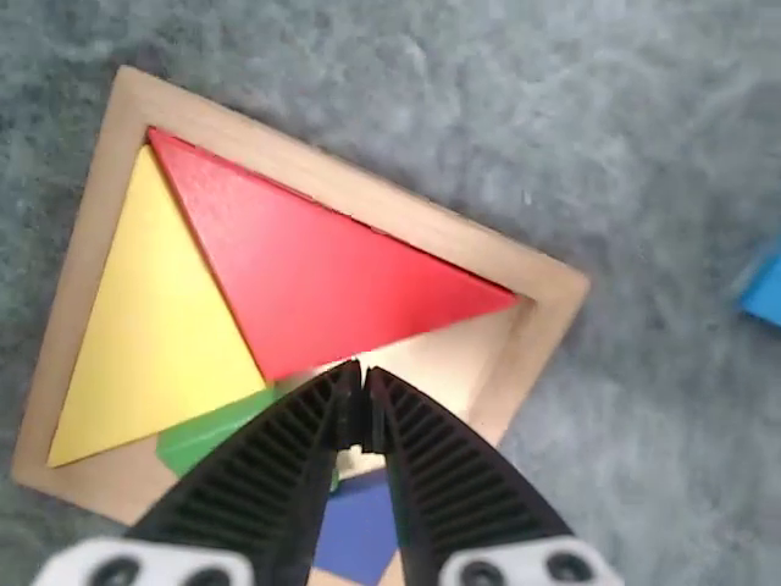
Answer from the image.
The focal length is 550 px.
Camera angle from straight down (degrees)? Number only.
17
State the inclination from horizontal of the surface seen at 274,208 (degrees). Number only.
1
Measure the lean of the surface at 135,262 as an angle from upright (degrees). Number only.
88
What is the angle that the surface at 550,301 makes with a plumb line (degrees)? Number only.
89
